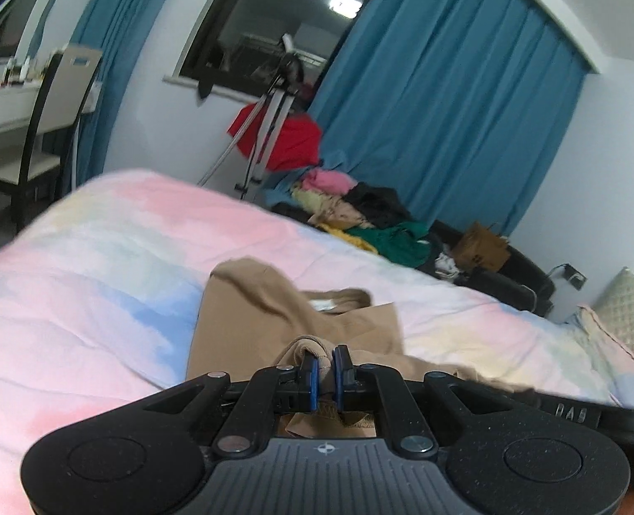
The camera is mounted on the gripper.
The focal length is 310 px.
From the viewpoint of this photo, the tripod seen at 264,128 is 105 cm away.
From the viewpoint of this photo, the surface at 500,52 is 134 cm away.
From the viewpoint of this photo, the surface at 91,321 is 26 cm away.
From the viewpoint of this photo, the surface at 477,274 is 128 cm away.
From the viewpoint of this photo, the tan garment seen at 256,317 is 35 cm away.
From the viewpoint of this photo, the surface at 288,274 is 53 cm away.
